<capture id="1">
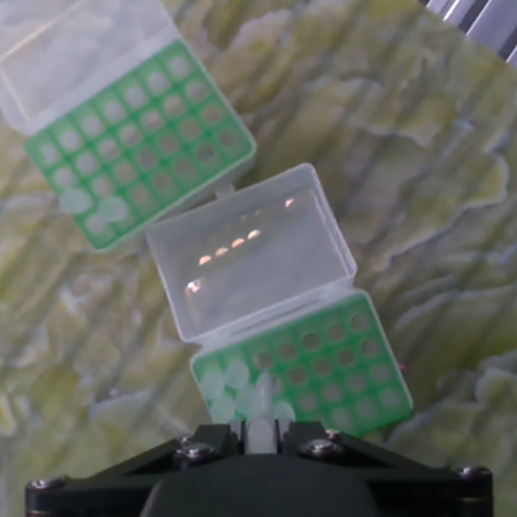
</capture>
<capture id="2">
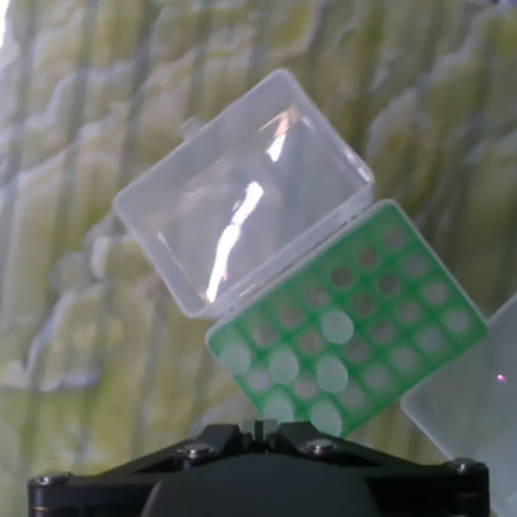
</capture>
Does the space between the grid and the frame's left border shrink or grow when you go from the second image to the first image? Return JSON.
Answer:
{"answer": "shrink"}
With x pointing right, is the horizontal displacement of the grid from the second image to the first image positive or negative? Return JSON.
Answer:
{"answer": "negative"}
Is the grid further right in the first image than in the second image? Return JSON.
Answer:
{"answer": "no"}
